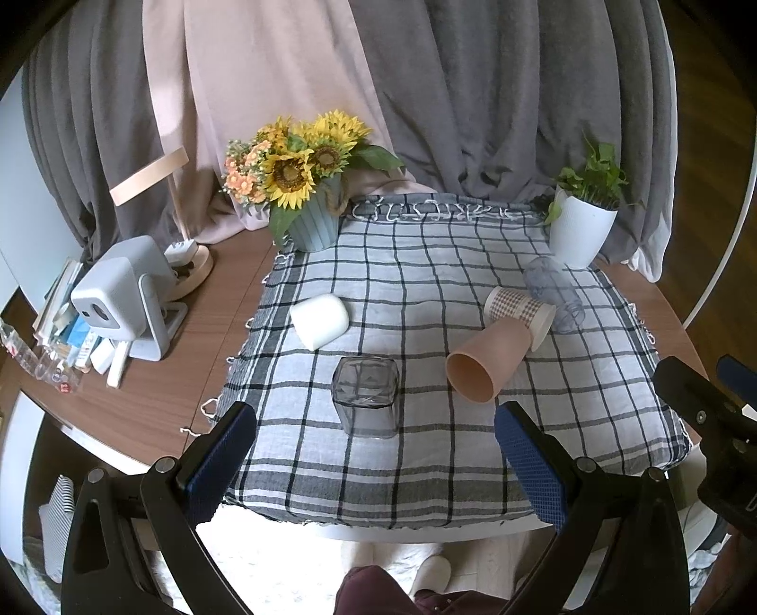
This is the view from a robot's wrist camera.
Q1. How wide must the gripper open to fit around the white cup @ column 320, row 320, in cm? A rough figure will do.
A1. Probably around 8 cm.

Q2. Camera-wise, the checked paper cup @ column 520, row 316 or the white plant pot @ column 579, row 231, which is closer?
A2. The checked paper cup is closer to the camera.

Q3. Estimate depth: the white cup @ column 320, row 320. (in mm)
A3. Somewhere near 385 mm.

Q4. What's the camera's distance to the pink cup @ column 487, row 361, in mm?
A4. Roughly 297 mm from the viewpoint.

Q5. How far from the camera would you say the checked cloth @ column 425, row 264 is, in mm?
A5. 530 mm.

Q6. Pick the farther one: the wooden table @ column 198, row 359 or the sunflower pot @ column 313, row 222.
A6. My answer is the sunflower pot.

